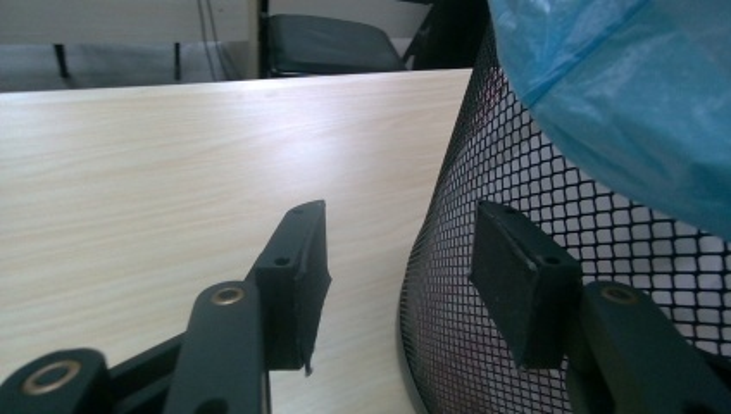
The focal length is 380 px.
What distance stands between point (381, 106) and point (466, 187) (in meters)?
0.301

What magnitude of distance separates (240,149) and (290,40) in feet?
2.804

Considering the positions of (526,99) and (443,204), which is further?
(443,204)

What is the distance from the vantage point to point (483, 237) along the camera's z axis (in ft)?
0.314

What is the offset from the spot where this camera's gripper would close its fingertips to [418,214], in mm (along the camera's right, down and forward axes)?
(32, -2, 184)

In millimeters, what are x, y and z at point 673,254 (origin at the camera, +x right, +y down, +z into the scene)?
(64, 10, 78)

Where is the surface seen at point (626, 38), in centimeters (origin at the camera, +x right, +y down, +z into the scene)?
(5.9, -3.8, 8.4)

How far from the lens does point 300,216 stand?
0.102 meters

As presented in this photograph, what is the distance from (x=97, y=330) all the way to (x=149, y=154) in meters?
0.147

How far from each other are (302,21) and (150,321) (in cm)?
116.3

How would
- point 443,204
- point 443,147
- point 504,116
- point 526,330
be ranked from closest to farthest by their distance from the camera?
point 526,330
point 504,116
point 443,204
point 443,147

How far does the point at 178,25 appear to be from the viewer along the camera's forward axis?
1265mm

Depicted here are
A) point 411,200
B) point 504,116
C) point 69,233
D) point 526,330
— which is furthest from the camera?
point 411,200

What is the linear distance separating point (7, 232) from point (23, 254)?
0.023 meters

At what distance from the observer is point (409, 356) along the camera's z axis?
0.204 m

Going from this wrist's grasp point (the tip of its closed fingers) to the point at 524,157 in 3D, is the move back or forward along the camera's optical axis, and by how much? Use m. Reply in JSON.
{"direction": "back", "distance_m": 0.020}

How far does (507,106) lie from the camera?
9.6 cm

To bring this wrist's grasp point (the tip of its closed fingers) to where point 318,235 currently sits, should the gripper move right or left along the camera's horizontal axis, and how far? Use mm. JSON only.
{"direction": "left", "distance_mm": 22}

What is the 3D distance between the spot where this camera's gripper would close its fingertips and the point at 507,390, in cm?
6.8

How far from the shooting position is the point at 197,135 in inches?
12.54

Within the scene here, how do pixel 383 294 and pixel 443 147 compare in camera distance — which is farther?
pixel 443 147

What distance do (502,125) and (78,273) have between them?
23.8 cm

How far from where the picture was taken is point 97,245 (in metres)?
0.227

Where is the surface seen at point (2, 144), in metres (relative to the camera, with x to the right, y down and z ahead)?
(-0.264, -0.046, 0.271)

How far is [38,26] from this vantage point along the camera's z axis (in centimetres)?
112.4

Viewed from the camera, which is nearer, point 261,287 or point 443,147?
point 261,287

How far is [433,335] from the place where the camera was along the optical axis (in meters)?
0.173
